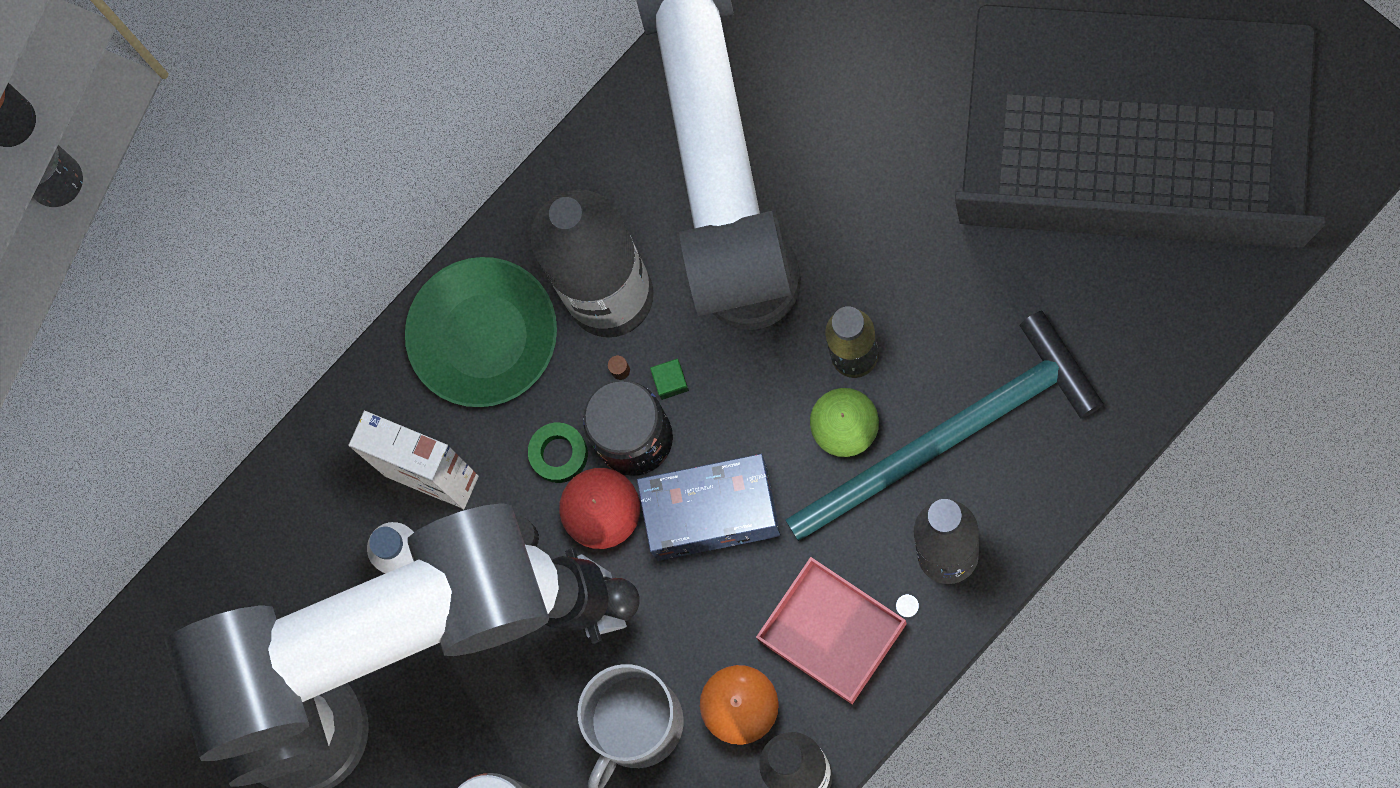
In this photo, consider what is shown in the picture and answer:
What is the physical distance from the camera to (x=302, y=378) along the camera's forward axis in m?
3.690

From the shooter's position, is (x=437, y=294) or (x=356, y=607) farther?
(x=437, y=294)

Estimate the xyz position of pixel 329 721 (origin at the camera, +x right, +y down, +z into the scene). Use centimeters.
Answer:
(-35.7, 31.6, 274.5)

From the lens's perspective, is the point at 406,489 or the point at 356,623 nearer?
the point at 356,623

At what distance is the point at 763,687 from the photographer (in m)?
2.707

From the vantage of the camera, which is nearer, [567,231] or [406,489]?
[567,231]

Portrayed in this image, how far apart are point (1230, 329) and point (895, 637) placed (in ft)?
1.471

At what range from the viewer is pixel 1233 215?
8.517ft

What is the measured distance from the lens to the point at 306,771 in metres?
2.757

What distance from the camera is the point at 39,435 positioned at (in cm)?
371.0

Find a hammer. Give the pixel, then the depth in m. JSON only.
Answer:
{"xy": [961, 425], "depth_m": 2.773}

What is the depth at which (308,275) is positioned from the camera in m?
3.718

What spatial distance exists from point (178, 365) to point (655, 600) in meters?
1.142

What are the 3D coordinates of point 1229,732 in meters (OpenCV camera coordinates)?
(0.648, 0.414, 3.482)

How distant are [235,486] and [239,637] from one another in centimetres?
46.0

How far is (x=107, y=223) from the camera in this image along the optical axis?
3.760m

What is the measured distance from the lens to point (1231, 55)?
2835 mm

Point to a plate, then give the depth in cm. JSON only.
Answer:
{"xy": [480, 332], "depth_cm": 286.2}

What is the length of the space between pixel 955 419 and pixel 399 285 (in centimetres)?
113.8
